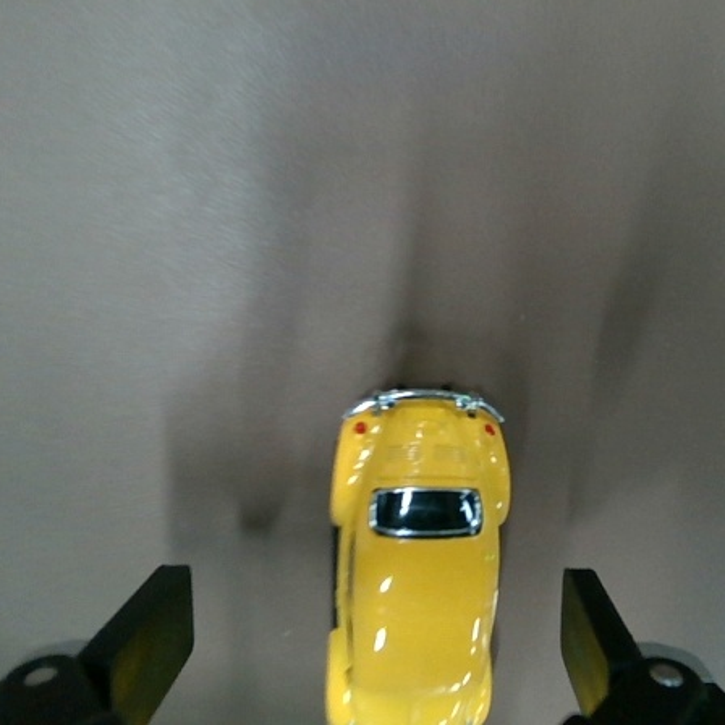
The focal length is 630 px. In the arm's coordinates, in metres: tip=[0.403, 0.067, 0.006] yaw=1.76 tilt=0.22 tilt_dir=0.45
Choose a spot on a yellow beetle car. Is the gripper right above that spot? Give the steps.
Yellow beetle car: at (416, 578)
Where the gripper would land: (379, 580)
Offset right in the image ~ 0.008 m
Offset up in the image ~ 0.023 m
Image right, in the arm's axes = (cos(yaw), sin(yaw)) = (cos(1.76), sin(1.76)) = (-0.188, 0.982)
Image up, in the arm's axes = (-sin(yaw), cos(yaw)) = (-0.982, -0.188)
Move = offset right * image right + offset up * image up = 0.008 * (-0.188, 0.982) + 0.023 * (-0.982, -0.188) = (-0.024, 0.004) m
Goal = tip + move = (0.403, 0.067) + (-0.024, 0.004) = (0.379, 0.071) m
Length of the move = sqrt((-0.024)**2 + 0.004**2) = 0.024 m
Lined up (within 0.02 m)? 0.024 >= 0.02, so no
